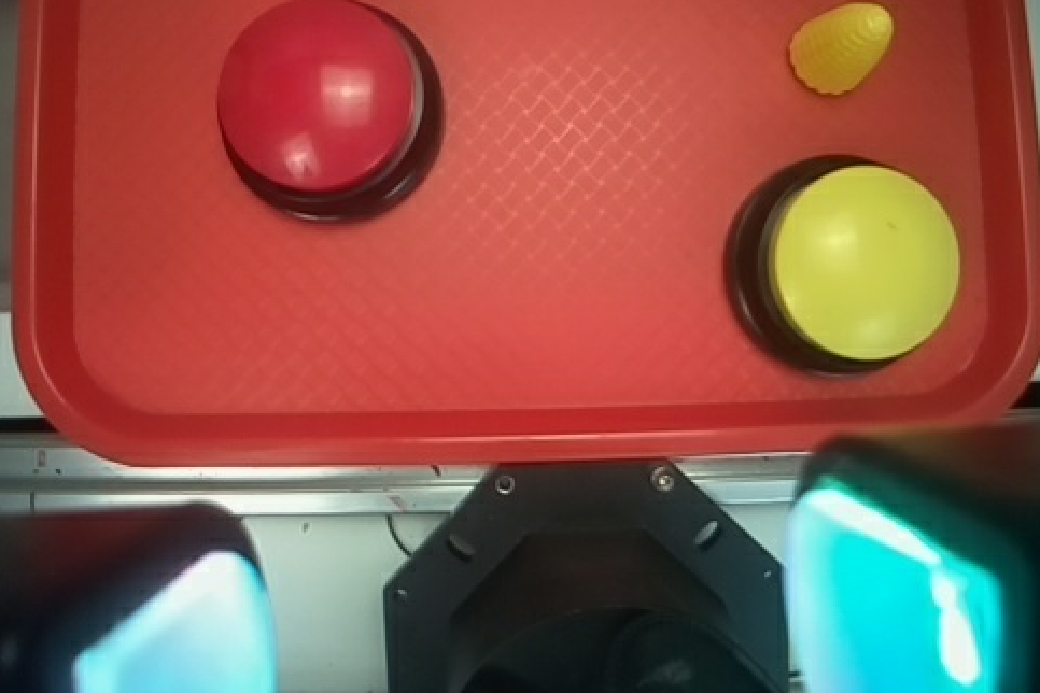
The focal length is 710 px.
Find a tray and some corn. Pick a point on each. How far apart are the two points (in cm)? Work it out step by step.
Tray: pixel (528, 386), depth: about 27.9 cm
Corn: pixel (840, 48), depth: about 25.7 cm
Offset in the image plane: about 17.1 cm
Depth offset = 27.9 - 25.7 = 2.2 cm
Total distance = sqrt(offset in the image plane^2 + depth offset^2) = sqrt(17.1^2 + 2.2^2) = 17.2 cm
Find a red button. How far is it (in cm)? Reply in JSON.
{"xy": [324, 100], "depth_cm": 23.1}
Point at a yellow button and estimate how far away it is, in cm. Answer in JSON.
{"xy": [864, 263], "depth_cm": 24.5}
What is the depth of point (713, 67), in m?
0.28
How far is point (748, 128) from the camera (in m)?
0.28
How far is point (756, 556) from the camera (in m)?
0.27
